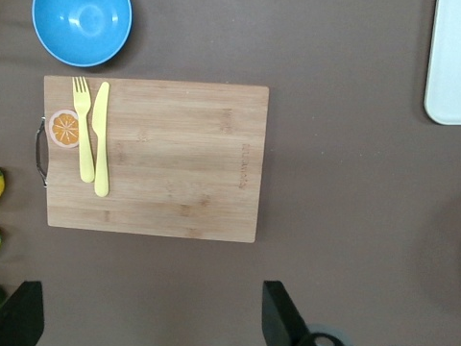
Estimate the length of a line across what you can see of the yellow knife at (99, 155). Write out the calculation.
True size: about 16.6 cm
Opposite edges: (99, 195), (100, 86)
Size in pixels = sqrt((100 - 99)^2 + (195 - 86)^2) = 109 px
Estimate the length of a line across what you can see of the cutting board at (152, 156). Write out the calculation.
True size: about 32.3 cm
Opposite edges: (48, 149), (261, 165)
Size in pixels = sqrt((261 - 48)^2 + (165 - 149)^2) = 214 px
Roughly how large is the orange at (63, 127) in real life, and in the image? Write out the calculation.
True size: about 5.7 cm
Opposite edges: (63, 110), (63, 147)
Size in pixels = 147 - 110 = 37 px
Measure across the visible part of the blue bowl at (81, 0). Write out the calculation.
True size: about 13.1 cm
Opposite edges: (33, 13), (131, 13)
Size in pixels = 131 - 33 = 98 px
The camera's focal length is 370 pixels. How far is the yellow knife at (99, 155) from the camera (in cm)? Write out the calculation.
Distance = focal length * true size / size in pixels = 370 * 16.6 / 109 = 56.3 cm
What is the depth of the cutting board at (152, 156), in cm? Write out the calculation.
Distance = focal length * true size / size in pixels = 370 * 32.3 / 214 = 55.8 cm
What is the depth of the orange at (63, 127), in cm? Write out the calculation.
Distance = focal length * true size / size in pixels = 370 * 5.7 / 37 = 57.0 cm
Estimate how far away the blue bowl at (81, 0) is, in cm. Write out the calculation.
Distance = focal length * true size / size in pixels = 370 * 13.1 / 98 = 49.5 cm
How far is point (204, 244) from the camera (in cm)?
59.4
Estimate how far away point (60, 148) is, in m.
0.567
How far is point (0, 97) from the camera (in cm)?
57.4
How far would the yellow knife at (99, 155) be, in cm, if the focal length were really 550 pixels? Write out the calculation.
Distance = focal length * true size / size in pixels = 550 * 16.6 / 109 = 83.8 cm
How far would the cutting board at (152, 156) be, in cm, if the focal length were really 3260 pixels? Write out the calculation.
Distance = focal length * true size / size in pixels = 3260 * 32.3 / 214 = 492.0 cm
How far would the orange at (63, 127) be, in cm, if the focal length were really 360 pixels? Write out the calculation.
Distance = focal length * true size / size in pixels = 360 * 5.7 / 37 = 55.5 cm
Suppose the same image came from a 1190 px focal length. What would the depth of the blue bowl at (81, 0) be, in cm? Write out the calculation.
Distance = focal length * true size / size in pixels = 1190 * 13.1 / 98 = 159.1 cm
